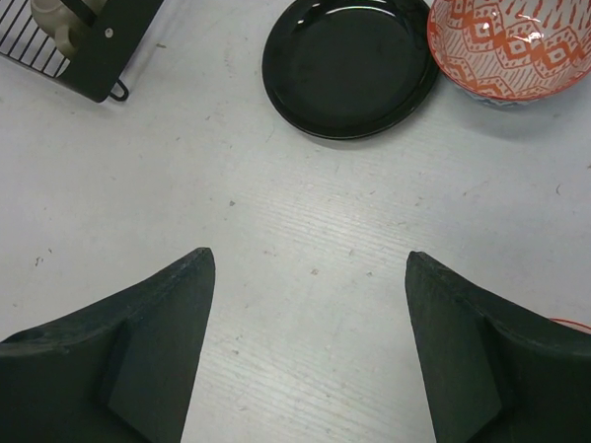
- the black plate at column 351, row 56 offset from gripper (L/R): right: 3.3 cm
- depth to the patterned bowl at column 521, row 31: 33.3 cm
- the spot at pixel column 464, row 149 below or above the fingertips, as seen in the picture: above
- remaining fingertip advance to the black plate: 25.2 cm
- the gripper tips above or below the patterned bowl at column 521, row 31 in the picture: below
